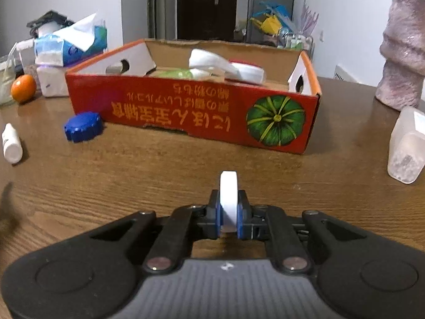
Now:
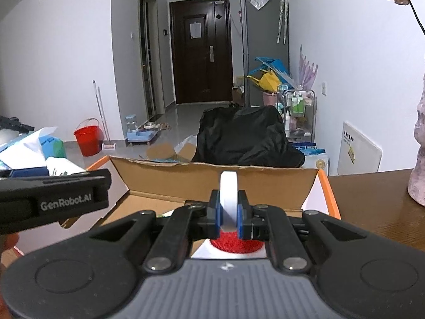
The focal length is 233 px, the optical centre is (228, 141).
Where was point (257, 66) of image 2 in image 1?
[261, 10]
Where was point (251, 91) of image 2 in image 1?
[253, 33]
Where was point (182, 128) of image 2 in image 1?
hidden
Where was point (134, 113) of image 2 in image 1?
hidden
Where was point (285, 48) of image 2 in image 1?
out of view
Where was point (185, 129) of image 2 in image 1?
hidden
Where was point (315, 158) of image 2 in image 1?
hidden
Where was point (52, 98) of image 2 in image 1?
hidden
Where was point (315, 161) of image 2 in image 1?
hidden
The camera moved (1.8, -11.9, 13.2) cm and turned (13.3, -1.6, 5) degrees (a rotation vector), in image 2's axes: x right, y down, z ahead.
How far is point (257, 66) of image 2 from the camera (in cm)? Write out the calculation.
Same point in image 1: (261, 10)
Lens distortion: too large to triangulate
Depth by eye ≈ 265.9 cm
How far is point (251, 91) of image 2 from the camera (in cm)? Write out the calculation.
Same point in image 1: (253, 33)
Lens distortion: too large to triangulate
Depth by eye ≈ 282.4 cm
